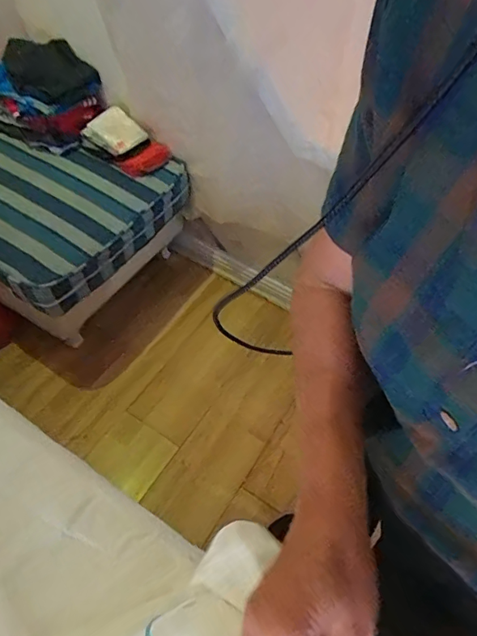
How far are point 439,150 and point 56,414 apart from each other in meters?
1.355

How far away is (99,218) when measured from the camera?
1278mm

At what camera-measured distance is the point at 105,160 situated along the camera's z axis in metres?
1.357

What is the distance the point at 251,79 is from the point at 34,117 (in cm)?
68.7

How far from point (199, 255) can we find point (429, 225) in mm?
1624

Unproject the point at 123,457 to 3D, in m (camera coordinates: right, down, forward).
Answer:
(-0.336, 0.407, 1.319)

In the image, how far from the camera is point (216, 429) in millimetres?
1381

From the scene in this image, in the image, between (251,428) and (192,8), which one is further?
(251,428)

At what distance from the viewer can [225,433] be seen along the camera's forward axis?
1.375 m

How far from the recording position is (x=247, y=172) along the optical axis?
1.319 metres

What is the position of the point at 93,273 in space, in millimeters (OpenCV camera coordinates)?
(-398, -122, 1242)

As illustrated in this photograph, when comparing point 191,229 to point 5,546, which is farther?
point 191,229

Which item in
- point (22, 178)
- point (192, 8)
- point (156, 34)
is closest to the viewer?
point (192, 8)

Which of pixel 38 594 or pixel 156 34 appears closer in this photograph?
pixel 38 594

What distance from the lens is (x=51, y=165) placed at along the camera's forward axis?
1437 mm

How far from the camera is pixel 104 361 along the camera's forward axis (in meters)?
1.560

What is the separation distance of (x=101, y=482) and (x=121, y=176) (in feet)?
3.044

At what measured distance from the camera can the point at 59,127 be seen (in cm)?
140.6

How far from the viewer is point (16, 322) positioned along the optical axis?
60.12 inches

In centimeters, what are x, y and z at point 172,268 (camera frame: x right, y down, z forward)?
(-26.3, -19.5, 180.0)

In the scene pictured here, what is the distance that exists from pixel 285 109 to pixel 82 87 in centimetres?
70.0

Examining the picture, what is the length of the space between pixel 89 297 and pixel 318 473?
115.8 cm

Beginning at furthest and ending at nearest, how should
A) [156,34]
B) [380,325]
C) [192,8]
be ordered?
[156,34] > [192,8] > [380,325]
